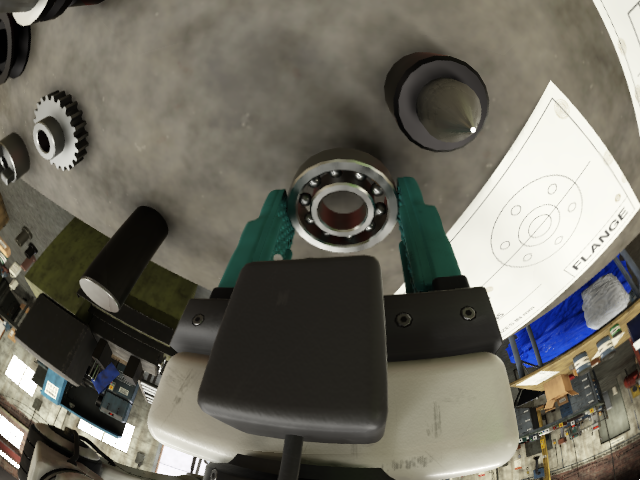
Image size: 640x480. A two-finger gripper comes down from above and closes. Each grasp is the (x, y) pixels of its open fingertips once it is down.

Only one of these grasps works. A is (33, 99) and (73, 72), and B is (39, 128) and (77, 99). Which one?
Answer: B

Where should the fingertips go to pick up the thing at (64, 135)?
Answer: [[47, 86], [79, 171]]

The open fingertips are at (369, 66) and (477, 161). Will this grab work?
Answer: Yes

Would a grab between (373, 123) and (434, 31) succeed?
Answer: No

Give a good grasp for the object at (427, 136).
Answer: [[414, 148], [476, 65]]

